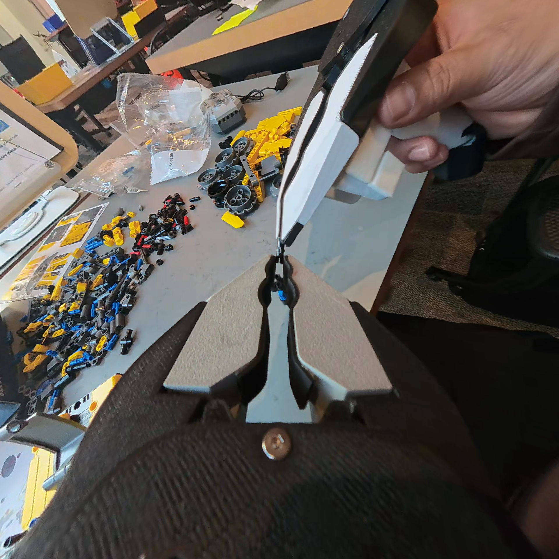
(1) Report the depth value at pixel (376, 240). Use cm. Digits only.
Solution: 19.8
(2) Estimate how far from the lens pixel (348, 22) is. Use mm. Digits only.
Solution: 140
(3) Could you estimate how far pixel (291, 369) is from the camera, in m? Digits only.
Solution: 0.080
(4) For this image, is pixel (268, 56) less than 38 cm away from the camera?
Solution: no
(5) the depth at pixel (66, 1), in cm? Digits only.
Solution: 121.9
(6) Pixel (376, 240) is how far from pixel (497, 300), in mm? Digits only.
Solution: 688
